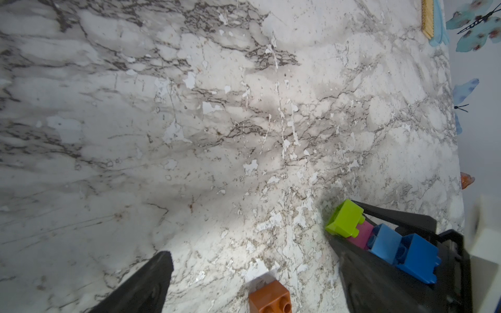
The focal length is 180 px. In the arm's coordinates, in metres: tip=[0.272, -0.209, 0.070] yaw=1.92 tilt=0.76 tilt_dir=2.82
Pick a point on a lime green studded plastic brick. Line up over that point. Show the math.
Lime green studded plastic brick: at (347, 217)
Spot straight below the gripper: (217, 232)
Gap right in the picture ~ 0.125 m
Gap up in the picture ~ 0.002 m
Picture right, in the arm's axes = (cos(yaw), sin(yaw)) = (cos(1.92), sin(1.92)) = (-0.342, 0.940)
Picture up, in the arm's axes = (-sin(yaw), cos(yaw)) = (-0.940, -0.342)
Move = gap right * picture right + gap up * picture up = 0.125 * (-0.342, 0.940) + 0.002 * (-0.940, -0.342) = (-0.045, 0.117) m
New position = tip + move = (0.272, -0.209) + (-0.045, 0.117) = (0.227, -0.092) m
Length of the move = sqrt((-0.045)**2 + 0.117**2) = 0.125 m
Lined up before the move (within 0.02 m)? 0.125 >= 0.02, so no
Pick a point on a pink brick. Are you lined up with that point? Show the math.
Pink brick: at (366, 227)
Spot straight below the gripper: (217, 232)
Gap right in the picture ~ 0.144 m
Gap up in the picture ~ -0.007 m, after correcting for the viewing angle (in raw pixels, the point is above the landing spot)
Picture right, in the arm's axes = (cos(yaw), sin(yaw)) = (cos(1.92), sin(1.92)) = (-0.342, 0.940)
Picture up, in the arm's axes = (-sin(yaw), cos(yaw)) = (-0.940, -0.342)
Move = gap right * picture right + gap up * picture up = 0.144 * (-0.342, 0.940) + (-0.007) * (-0.940, -0.342) = (-0.043, 0.138) m
New position = tip + move = (0.272, -0.209) + (-0.043, 0.138) = (0.229, -0.071) m
Length of the move = sqrt((-0.043)**2 + 0.138**2) = 0.145 m
Lined up (within 0.02 m)? 0.145 >= 0.02, so no
